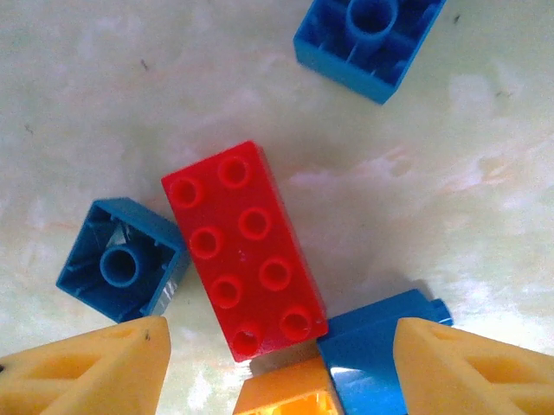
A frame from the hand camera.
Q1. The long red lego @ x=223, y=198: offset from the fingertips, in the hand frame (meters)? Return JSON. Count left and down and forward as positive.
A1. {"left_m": 0.017, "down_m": -0.026, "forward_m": 0.019}

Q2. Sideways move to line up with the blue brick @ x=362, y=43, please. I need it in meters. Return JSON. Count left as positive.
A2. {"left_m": -0.022}

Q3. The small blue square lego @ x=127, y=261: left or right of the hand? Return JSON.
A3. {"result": "left"}

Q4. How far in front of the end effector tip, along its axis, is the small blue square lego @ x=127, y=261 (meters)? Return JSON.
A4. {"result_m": 0.024}

